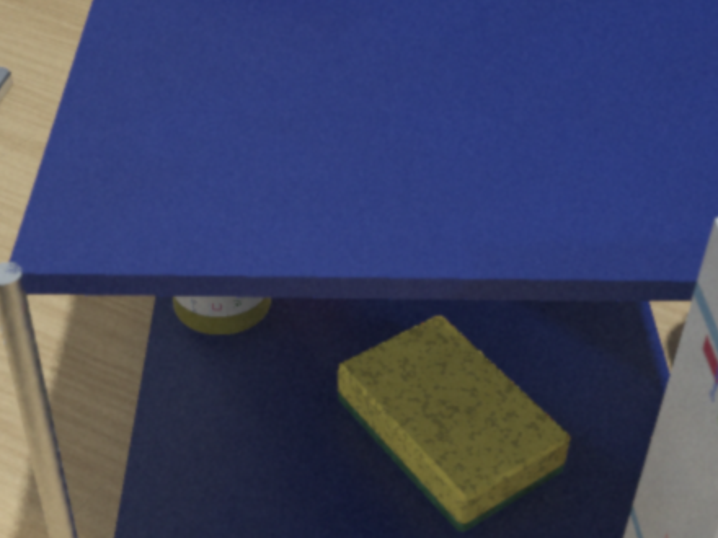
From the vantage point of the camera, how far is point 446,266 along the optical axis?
39.3 cm

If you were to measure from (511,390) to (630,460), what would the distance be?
0.244ft

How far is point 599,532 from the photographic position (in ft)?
1.979

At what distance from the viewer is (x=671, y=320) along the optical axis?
2.404ft

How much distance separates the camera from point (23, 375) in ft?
1.343

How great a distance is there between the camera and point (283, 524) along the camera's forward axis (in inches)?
23.71

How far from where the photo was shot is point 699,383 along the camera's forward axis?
0.355 m

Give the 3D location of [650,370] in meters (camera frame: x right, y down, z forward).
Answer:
(0.169, 0.059, 0.687)

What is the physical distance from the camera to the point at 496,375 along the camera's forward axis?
0.643 meters

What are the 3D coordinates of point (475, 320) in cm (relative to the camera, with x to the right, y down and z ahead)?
(7.0, 3.1, 71.5)

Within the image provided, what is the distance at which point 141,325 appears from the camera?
2.354 ft

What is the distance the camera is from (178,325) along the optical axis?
2.312 ft

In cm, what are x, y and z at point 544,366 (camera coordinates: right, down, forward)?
(10.7, 5.6, 68.8)
